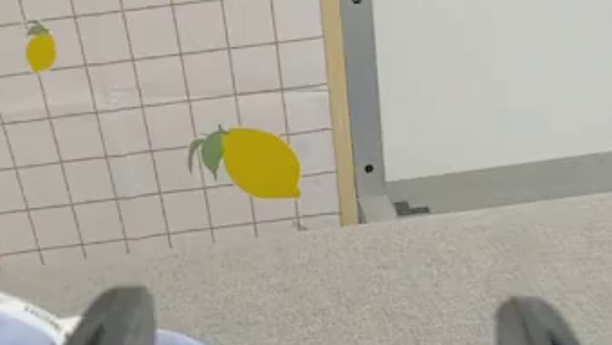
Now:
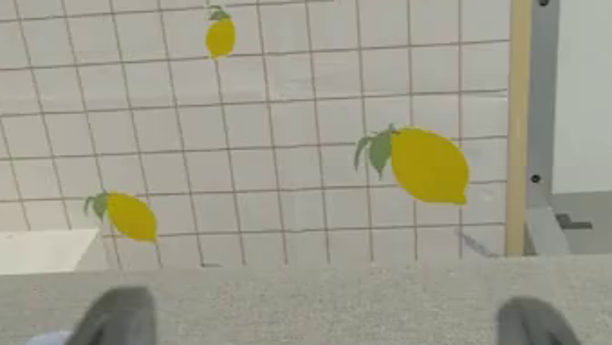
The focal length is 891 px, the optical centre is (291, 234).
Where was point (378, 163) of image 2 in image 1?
[211, 164]
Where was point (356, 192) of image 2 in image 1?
[193, 194]
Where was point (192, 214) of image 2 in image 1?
[31, 230]
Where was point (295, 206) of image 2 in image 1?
[134, 214]
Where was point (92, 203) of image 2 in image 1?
out of view
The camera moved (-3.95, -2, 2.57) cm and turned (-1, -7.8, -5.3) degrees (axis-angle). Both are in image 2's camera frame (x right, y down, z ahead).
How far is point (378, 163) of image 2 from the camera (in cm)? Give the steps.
Match in image 1: (211, 164)
Lens distortion: small
Corrected for the turn = (211, 164) rotated by (1, 7.8, 5.3) degrees = (340, 147)
Parallax in x = 340 - 378 = -38 px
Pixels from centre = 340 - 291 = 49 px
Depth = (focal length * move right - pixels from centre * move ahead) / parallax = (891 * (-3.95) - 49 * 2.57) / (-38) = (-3519.45 - 125.93) / (-38) = -3645.38 / (-38) = 95.9 cm
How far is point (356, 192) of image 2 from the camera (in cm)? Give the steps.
Match in image 1: (193, 194)
Lens distortion: small
Corrected for the turn = (193, 194) rotated by (1, 7.8, 5.3) degrees = (319, 175)
Parallax in x = 319 - 356 = -37 px
Pixels from centre = 319 - 291 = 28 px
Depth = (focal length * move right - pixels from centre * move ahead) / parallax = (891 * (-3.95) - 28 * 2.57) / (-37) = (-3519.45 - 71.96) / (-37) = -3591.41 / (-37) = 97.1 cm
